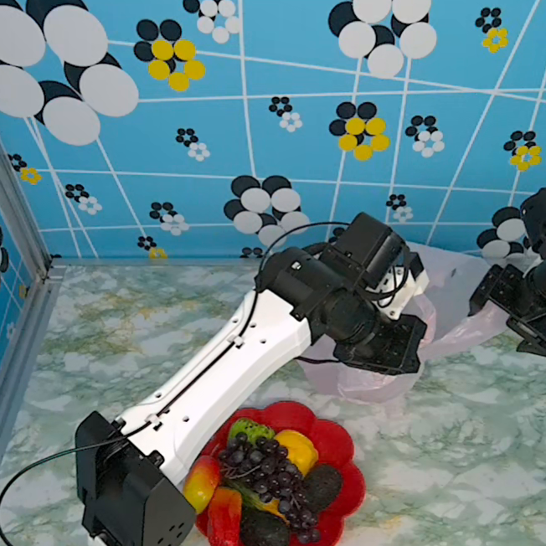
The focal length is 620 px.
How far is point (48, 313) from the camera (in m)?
1.158
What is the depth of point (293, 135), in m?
1.057
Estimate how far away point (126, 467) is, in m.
0.550
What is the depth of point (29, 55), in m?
0.939
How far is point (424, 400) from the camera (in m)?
1.032
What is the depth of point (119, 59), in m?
0.956
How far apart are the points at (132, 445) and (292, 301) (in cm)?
18.2
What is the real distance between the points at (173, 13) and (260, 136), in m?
0.241
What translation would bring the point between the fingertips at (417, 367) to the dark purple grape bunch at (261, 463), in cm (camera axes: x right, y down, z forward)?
-20.0, 13.8, 7.2
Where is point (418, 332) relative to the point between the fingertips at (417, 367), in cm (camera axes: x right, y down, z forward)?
-1.6, -4.5, -8.9
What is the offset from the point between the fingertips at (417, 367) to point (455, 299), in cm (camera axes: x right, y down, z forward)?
5.7, -8.6, 3.4
